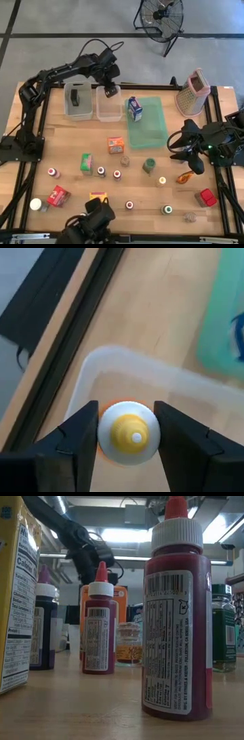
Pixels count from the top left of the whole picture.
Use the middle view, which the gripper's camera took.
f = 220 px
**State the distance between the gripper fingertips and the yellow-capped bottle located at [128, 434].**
I estimate 1.0in.

